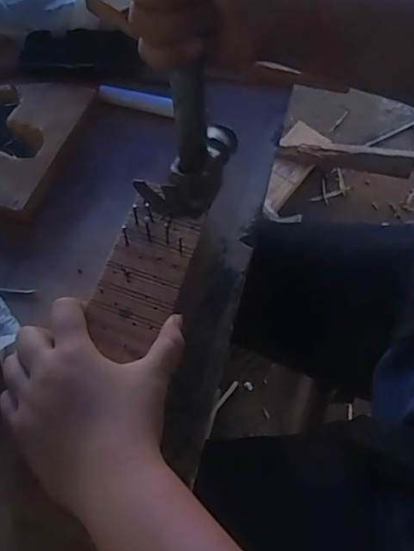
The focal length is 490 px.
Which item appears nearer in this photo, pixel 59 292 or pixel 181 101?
pixel 181 101

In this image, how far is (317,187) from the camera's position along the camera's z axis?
1.246 metres

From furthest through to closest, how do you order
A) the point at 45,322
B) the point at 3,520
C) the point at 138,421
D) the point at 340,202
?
1. the point at 340,202
2. the point at 45,322
3. the point at 3,520
4. the point at 138,421

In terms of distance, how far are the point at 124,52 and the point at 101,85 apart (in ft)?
0.160

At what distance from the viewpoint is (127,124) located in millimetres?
433

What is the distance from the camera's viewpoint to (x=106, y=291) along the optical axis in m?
0.359

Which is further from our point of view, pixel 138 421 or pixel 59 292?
pixel 59 292

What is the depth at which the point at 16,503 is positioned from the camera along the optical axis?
312mm

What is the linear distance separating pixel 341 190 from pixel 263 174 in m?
0.876

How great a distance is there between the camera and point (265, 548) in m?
0.396

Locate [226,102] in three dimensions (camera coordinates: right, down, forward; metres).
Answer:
(0.017, -0.156, 0.435)

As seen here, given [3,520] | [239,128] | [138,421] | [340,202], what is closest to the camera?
[138,421]

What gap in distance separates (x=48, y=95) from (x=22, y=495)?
33.4 cm

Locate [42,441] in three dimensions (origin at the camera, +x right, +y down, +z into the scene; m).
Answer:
(-0.100, 0.100, 0.292)

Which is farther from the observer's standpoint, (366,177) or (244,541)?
(366,177)

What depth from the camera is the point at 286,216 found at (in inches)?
47.02

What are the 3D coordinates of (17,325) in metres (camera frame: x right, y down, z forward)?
(-0.142, 0.038, 0.357)

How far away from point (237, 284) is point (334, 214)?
0.912 m

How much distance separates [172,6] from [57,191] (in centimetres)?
19.9

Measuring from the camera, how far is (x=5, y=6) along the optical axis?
47.3 cm

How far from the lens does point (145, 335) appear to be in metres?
0.345

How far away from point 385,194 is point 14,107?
1028 millimetres

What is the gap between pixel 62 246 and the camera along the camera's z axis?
1.291ft
